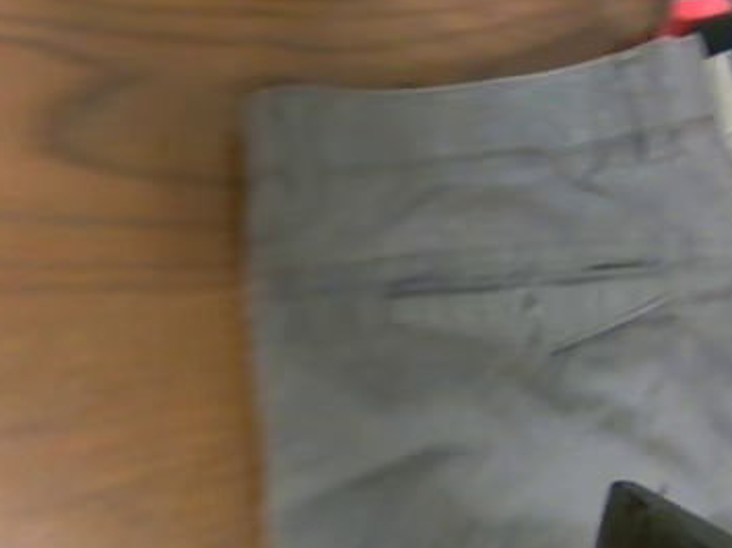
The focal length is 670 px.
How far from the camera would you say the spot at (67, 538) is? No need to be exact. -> about 24 cm
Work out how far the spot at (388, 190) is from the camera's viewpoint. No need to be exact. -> about 29 cm
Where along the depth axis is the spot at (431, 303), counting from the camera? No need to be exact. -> about 29 cm
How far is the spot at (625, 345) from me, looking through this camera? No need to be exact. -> about 31 cm
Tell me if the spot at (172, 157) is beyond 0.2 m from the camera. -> yes
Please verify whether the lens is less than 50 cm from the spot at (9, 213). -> yes
